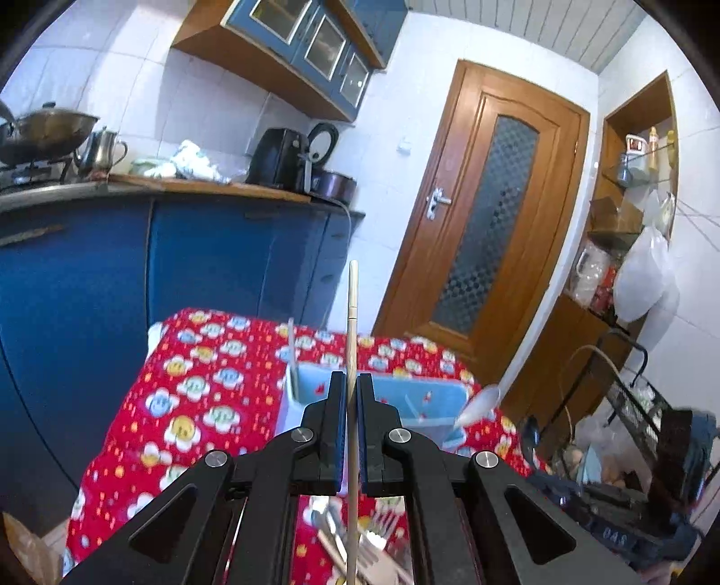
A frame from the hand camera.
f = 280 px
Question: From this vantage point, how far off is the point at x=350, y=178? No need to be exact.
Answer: Depth: 53 in.

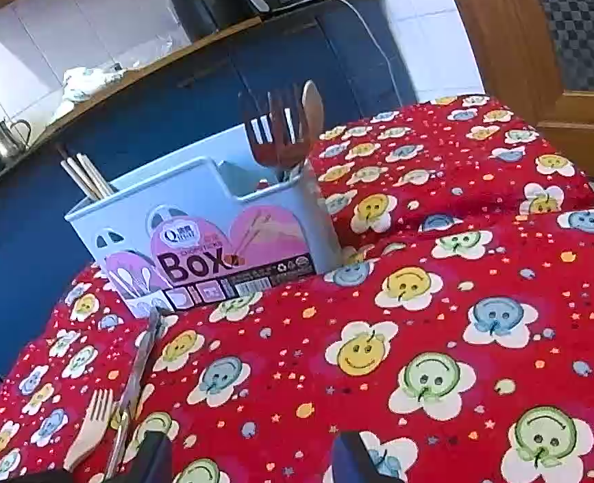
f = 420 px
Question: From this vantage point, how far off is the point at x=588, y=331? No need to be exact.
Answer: Depth: 6 in.

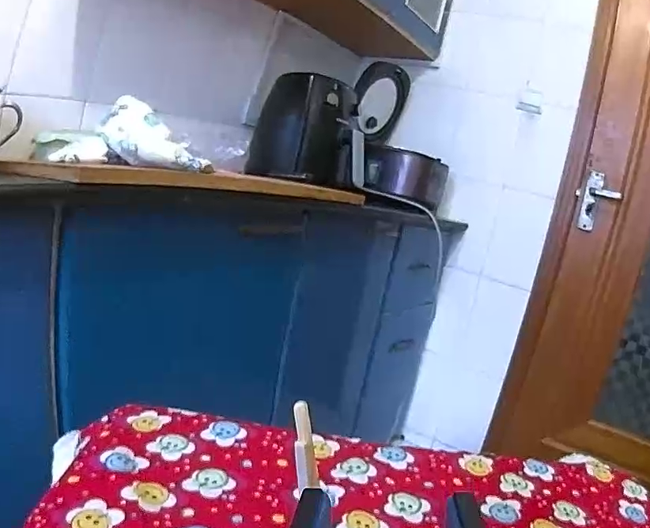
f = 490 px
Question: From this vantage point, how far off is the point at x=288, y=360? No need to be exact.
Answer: Depth: 37 in.

